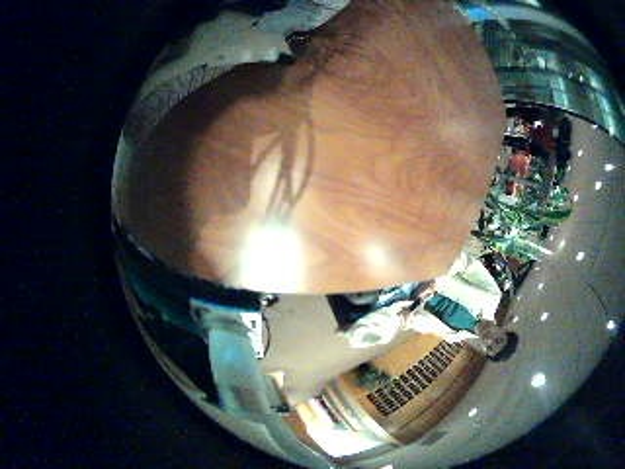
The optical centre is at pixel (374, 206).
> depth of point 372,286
Approx. 0.204 m
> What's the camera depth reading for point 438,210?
Approx. 0.234 m
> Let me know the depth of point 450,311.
Approx. 0.662 m
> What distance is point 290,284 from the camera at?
Approx. 0.128 m
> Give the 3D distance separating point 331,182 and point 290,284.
Approx. 0.113 m
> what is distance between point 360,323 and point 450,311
Approx. 0.535 m
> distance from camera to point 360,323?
Approx. 0.485 m
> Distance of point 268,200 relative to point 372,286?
Approx. 0.182 m
